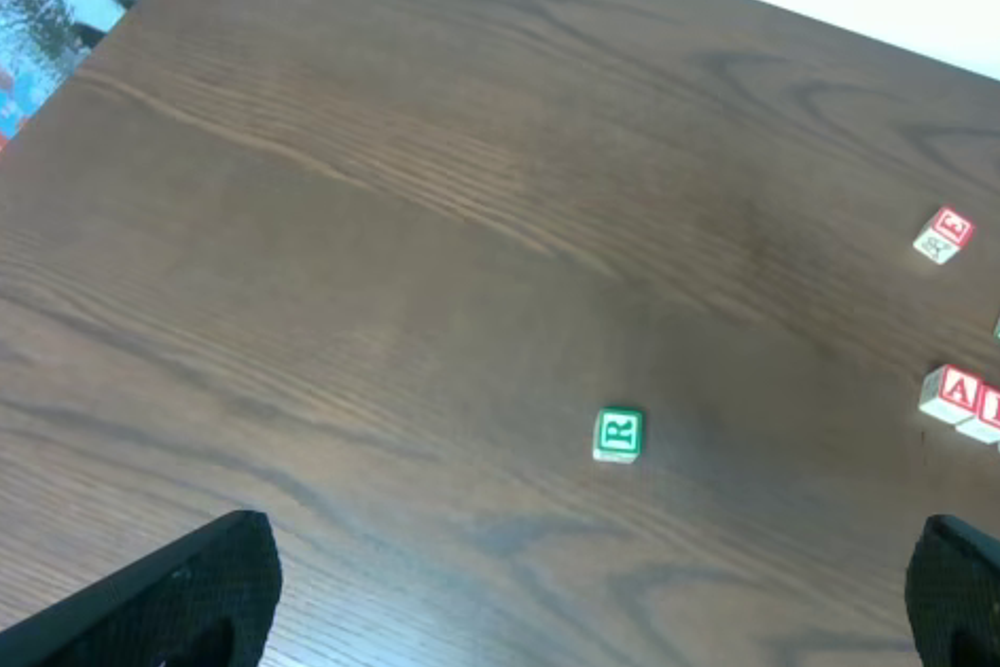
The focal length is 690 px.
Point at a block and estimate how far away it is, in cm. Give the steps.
Position in the image: (952, 388)
Opposite edges: (940, 417), (961, 371)
Size in pixels = sqrt((961 - 940)^2 + (417 - 371)^2) = 51 px
Physical size: about 3.8 cm
Depth = focal length * physical size / size in pixels = 690 * 3.8 / 51 = 51.4 cm
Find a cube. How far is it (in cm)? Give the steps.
Position in the image: (617, 433)
Opposite edges: (618, 409), (618, 462)
Size in pixels = 462 - 409 = 53 px
Physical size: about 3.6 cm
Depth = focal length * physical size / size in pixels = 690 * 3.6 / 53 = 46.9 cm
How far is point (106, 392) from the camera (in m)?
0.488
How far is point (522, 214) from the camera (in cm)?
57.0
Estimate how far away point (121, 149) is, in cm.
56.8
